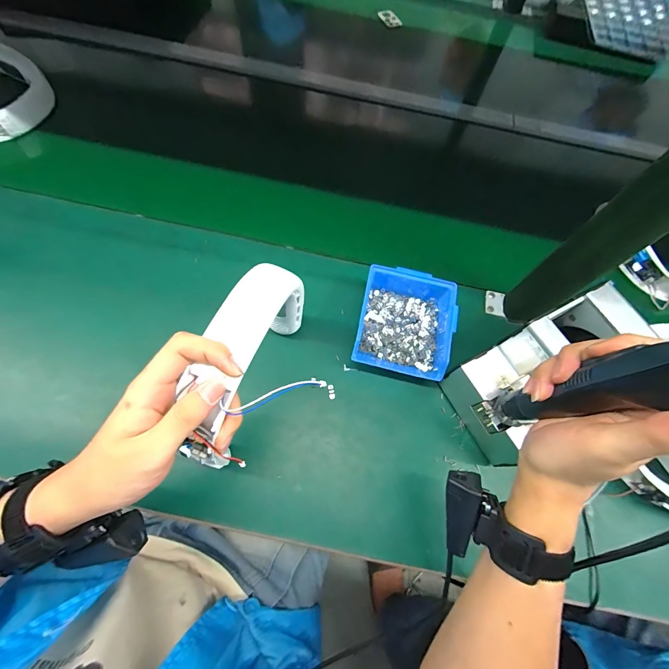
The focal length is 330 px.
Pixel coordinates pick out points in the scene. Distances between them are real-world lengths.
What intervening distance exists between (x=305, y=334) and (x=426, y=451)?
22.4 cm

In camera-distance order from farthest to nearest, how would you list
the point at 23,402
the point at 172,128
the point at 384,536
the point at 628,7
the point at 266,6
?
the point at 172,128
the point at 266,6
the point at 628,7
the point at 23,402
the point at 384,536

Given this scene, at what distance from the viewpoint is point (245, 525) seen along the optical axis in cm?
38.3

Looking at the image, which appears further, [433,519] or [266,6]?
[266,6]

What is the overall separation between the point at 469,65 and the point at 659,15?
66.6 cm

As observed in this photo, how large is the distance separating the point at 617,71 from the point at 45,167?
1391 millimetres

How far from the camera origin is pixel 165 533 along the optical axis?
49.2cm

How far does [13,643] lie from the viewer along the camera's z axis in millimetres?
237

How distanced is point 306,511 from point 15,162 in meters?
0.81

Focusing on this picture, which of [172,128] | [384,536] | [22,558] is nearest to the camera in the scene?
[22,558]

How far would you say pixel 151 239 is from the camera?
522mm

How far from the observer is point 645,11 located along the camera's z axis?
0.90 m

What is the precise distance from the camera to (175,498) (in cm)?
39.3

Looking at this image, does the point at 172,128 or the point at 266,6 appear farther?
the point at 172,128

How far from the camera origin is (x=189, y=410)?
23.6 cm

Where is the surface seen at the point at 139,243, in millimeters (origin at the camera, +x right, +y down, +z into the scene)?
(-303, -141, 520)

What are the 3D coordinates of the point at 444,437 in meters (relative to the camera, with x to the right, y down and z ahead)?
(0.146, 0.136, 0.441)

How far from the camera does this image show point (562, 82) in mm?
954

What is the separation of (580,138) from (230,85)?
4.521ft

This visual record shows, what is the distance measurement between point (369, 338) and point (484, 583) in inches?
11.36

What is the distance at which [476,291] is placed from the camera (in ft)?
1.76

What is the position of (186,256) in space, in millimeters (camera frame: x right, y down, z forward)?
(-234, -122, 528)

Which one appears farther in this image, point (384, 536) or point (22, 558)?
point (384, 536)
